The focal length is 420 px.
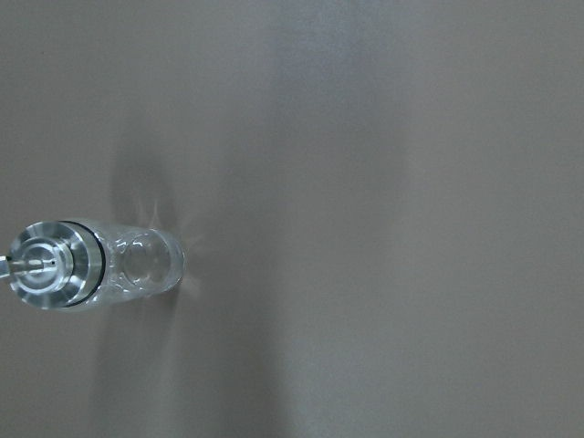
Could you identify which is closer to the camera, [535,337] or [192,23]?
[535,337]

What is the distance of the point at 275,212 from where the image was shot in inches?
16.17

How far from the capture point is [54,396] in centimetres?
40.3

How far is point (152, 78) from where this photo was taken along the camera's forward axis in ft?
1.387

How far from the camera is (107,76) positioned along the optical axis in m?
0.424

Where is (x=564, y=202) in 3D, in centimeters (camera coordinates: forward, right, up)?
(40.4, 26.0, 1.5)

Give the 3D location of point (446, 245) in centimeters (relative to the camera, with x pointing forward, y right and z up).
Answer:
(40.4, 14.7, -2.7)

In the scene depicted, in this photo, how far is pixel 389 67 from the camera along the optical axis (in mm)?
417

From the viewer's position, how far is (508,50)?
41.5 centimetres

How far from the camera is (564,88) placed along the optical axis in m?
0.412

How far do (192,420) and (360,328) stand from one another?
181 millimetres

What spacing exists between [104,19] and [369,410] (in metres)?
0.465

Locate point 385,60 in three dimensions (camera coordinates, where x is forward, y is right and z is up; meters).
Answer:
(0.418, 0.092, 0.156)

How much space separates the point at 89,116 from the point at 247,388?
30.9 centimetres

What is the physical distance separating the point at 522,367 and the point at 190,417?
1.037 ft

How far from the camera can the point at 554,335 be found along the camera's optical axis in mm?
396

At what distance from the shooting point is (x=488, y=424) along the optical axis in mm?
392

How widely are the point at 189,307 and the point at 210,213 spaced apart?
9.2 cm

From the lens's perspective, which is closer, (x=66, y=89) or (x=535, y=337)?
(x=535, y=337)

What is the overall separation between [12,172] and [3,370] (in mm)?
195
